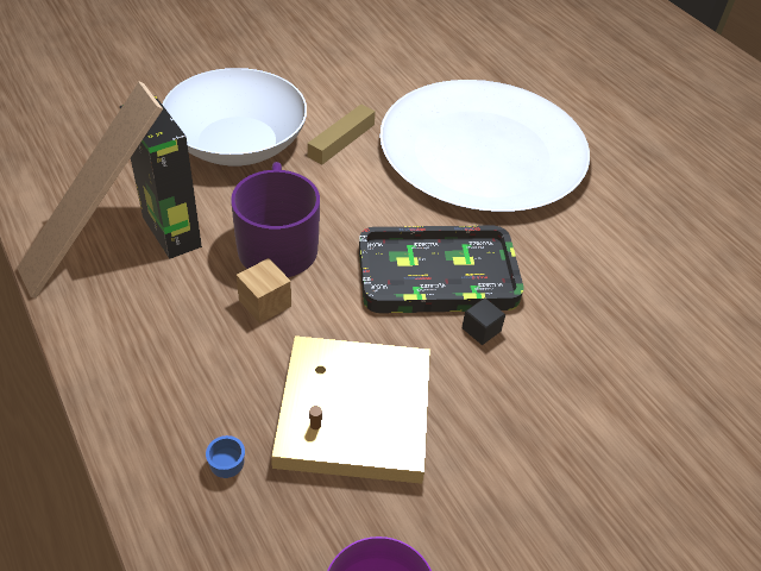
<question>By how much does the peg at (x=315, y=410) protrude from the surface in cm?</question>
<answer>2.1 cm</answer>
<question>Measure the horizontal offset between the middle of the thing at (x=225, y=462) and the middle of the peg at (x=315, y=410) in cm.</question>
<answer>7.7 cm</answer>
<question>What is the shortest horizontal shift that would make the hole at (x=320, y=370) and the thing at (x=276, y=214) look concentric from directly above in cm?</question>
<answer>17.4 cm</answer>
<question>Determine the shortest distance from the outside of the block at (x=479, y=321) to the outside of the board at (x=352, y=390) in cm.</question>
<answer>5.2 cm</answer>
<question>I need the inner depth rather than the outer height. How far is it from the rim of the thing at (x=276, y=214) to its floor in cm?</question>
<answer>6.9 cm</answer>
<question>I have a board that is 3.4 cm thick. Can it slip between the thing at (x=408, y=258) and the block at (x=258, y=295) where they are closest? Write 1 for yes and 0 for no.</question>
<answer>1</answer>
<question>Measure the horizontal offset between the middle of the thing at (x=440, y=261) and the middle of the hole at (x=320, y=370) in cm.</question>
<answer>18.1 cm</answer>
